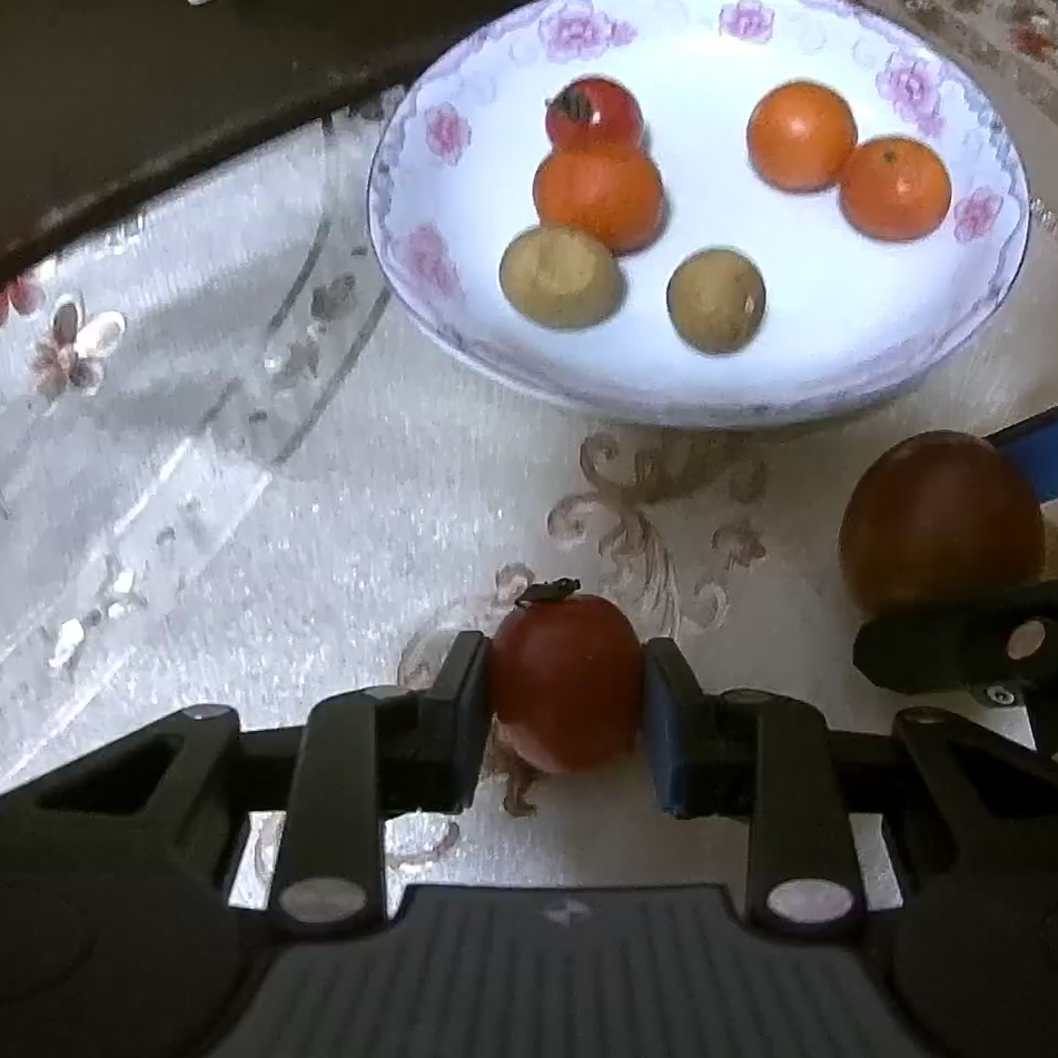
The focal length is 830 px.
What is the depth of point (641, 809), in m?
0.165
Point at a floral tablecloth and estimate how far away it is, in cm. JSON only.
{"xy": [169, 468], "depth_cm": 21.6}
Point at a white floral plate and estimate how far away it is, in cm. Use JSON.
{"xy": [854, 312], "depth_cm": 20.9}
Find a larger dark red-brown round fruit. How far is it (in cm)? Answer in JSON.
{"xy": [942, 518], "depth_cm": 14.2}
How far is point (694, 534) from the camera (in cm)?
19.5
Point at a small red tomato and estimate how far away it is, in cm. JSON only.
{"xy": [565, 679], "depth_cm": 14.2}
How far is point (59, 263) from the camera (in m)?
0.254
